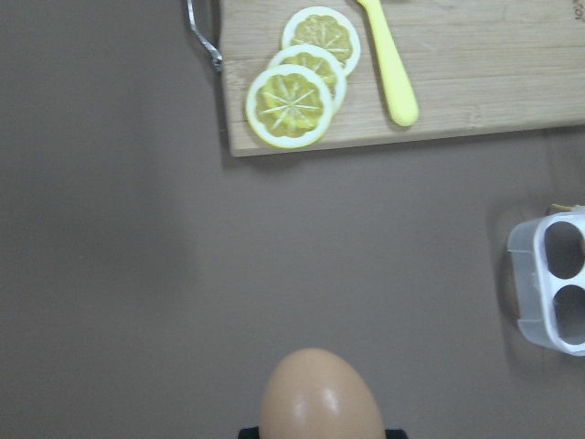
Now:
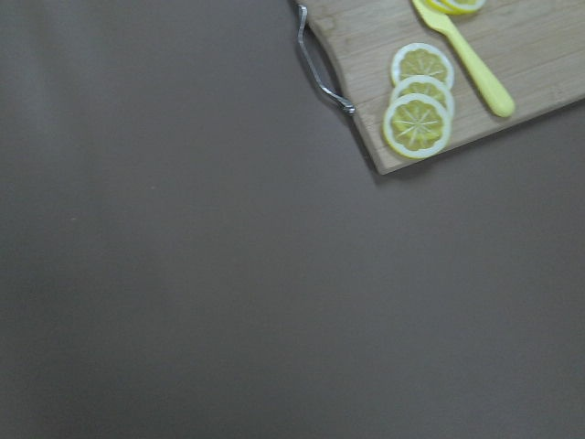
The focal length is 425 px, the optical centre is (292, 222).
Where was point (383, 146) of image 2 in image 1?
[241, 121]
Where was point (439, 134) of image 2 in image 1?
[313, 125]
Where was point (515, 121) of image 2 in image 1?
[414, 135]
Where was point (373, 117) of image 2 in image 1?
[241, 81]
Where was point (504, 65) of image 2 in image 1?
[423, 66]
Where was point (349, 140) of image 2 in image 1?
[210, 102]
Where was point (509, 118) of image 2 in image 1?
[408, 129]
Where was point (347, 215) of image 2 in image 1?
[178, 193]
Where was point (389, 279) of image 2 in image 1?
[205, 284]
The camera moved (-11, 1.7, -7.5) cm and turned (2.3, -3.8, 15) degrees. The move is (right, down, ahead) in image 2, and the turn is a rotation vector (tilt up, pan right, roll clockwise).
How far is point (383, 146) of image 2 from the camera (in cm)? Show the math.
Same point in image 1: (241, 121)
Lens distortion: small
Corrected for the turn = (241, 121) rotated by (-2.3, 3.8, -15) degrees = (248, 152)
Parallax in x = 248 - 383 = -135 px
Pixels from centre = 248 - 292 = -44 px
Depth = (focal length × move right - pixels from centre × move ahead) / parallax = (425 × (-11) - (-44) × (-7.5)) / (-135) = (-4675 - 330) / (-135) = -5005 / (-135) = 37.1 cm
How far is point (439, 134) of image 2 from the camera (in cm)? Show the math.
Same point in image 1: (313, 125)
Lens distortion: small
Corrected for the turn = (313, 125) rotated by (-2.3, 3.8, -15) degrees = (317, 137)
Parallax in x = 317 - 439 = -122 px
Pixels from centre = 317 - 292 = 25 px
Depth = (focal length × move right - pixels from centre × move ahead) / parallax = (425 × (-11) - 25 × (-7.5)) / (-122) = (-4675 - (-187.5)) / (-122) = -4487.5 / (-122) = 36.8 cm
